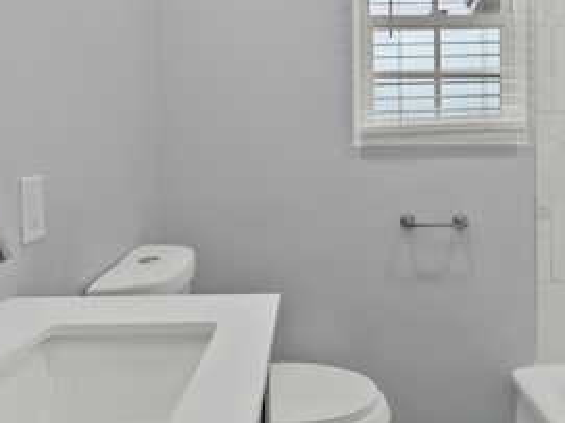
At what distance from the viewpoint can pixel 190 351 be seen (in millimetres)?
1120

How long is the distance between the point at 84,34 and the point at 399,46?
1.10 metres

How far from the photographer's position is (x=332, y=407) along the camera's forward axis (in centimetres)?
180

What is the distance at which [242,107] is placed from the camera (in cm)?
229

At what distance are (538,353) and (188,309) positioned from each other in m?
1.63

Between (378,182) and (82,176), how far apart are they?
105 cm

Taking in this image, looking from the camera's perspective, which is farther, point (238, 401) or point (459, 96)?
point (459, 96)

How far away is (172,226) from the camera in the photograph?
236cm

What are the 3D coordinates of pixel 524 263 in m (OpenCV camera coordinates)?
(0.88, 0.18, 2.32)

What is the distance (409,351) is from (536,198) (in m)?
0.71

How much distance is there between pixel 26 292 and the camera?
1.40 m

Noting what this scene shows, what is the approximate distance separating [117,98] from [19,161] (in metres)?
0.63

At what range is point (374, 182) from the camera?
2.30 metres

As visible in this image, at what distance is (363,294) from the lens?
7.69ft

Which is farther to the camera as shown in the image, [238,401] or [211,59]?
[211,59]

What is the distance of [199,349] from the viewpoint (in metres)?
1.12

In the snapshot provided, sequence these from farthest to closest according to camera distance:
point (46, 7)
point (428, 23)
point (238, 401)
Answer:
point (428, 23) → point (46, 7) → point (238, 401)

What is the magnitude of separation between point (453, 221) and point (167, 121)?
1.08 meters

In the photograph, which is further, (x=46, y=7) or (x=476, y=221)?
(x=476, y=221)

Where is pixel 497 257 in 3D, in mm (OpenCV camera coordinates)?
(780, 161, 2312)

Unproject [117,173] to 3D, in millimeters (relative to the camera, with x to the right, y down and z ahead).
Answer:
(-474, -117, 1933)

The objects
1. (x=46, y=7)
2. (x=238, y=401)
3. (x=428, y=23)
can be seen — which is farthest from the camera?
(x=428, y=23)

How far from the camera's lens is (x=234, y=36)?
2.27 metres
